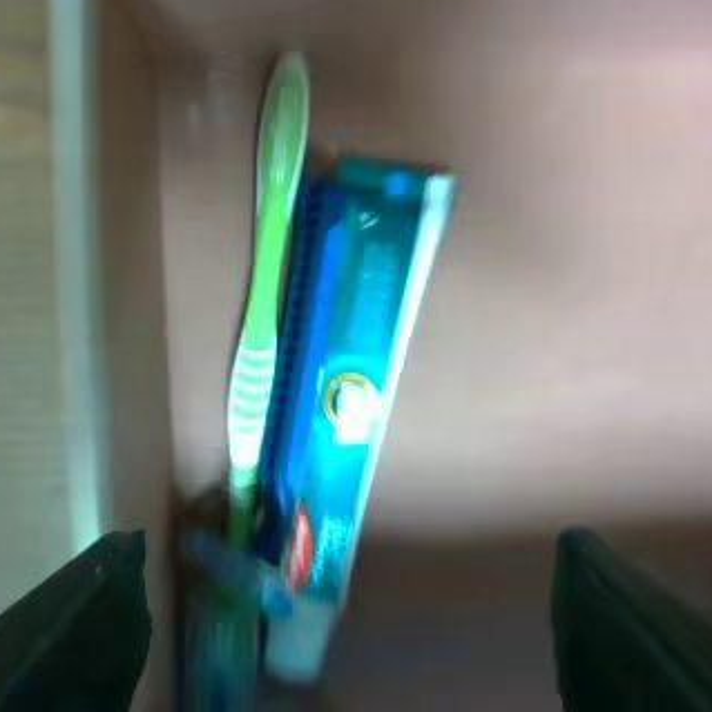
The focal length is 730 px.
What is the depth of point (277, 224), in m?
0.20
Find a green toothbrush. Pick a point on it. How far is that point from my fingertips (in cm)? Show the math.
Where the fingertips would meet: at (325, 568), depth: about 9.5 cm
Green toothbrush: at (286, 99), depth: about 20.0 cm
Ahead = object depth - fingertip depth = 20.0 - 9.5 = 10.5 cm
Right of the fingertips: about -1.2 cm
Down from the fingertips: about -9.2 cm
Straight-line distance = sqrt(ahead^2 + right^2 + down^2) = sqrt(10.5^2 + (-1.2)^2 + (-9.2)^2) = 14.0 cm
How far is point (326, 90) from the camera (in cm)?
20.5
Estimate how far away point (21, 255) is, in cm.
20.4
